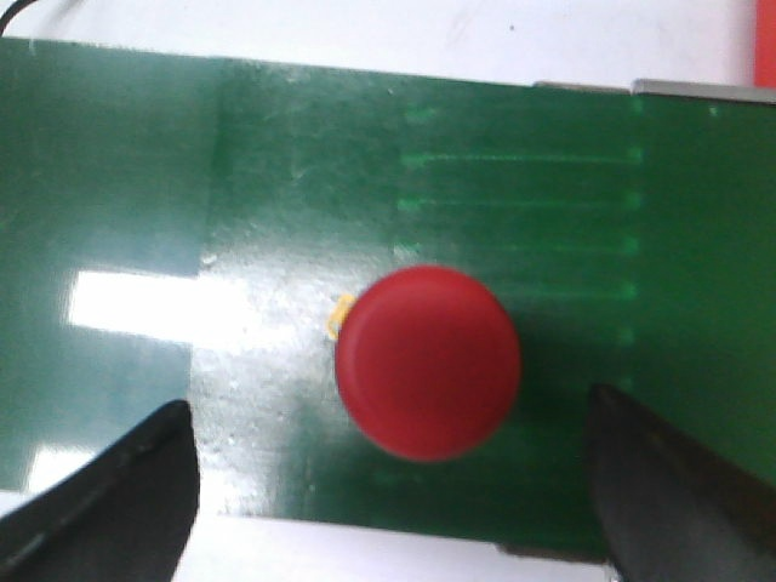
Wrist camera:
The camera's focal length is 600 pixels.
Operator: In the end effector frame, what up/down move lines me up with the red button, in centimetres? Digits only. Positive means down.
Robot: -0.5
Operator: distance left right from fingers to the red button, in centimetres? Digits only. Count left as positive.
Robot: -0.7
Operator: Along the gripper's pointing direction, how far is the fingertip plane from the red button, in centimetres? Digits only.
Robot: 2.2
